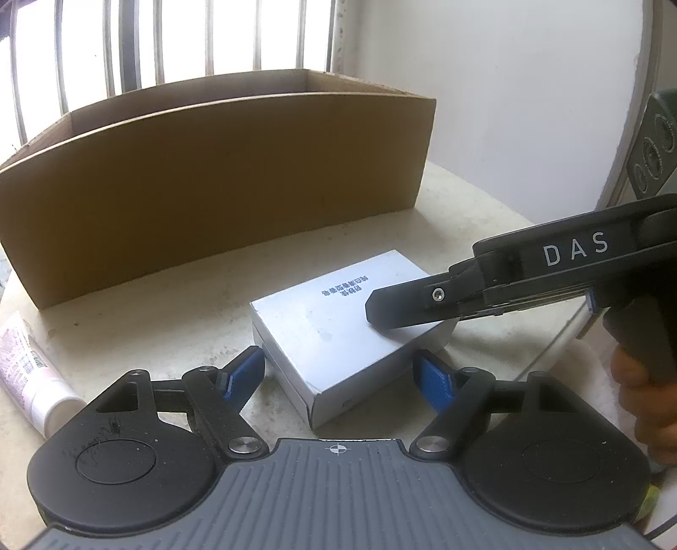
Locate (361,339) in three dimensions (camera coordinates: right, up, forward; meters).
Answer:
(0.008, -0.024, 0.128)

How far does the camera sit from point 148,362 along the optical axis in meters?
0.154

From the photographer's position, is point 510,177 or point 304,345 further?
point 510,177

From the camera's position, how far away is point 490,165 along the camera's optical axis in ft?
1.889

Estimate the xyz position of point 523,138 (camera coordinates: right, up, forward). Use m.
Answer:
(0.344, 0.272, 0.488)

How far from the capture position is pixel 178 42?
459 mm

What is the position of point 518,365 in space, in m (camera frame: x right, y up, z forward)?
(0.109, -0.052, 0.171)

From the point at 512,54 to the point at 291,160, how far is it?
53.0cm

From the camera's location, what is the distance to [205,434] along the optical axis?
6.8 centimetres

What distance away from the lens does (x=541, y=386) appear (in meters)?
0.079

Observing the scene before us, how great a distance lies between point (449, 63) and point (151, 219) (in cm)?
66.0

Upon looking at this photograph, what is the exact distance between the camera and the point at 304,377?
0.364 ft

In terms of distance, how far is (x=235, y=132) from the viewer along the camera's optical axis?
17.7 centimetres

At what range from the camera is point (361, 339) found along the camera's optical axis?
0.128 metres

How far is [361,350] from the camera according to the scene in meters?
0.124

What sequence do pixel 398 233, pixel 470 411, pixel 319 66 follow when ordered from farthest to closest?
pixel 319 66 → pixel 398 233 → pixel 470 411

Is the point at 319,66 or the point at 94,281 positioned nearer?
the point at 94,281

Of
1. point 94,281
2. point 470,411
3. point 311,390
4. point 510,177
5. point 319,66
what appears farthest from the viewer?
point 319,66

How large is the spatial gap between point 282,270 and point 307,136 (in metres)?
0.096

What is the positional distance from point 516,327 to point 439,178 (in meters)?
0.237

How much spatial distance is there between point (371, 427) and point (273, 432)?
0.045 metres

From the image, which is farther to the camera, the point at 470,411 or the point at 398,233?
the point at 398,233

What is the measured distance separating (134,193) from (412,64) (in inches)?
27.63
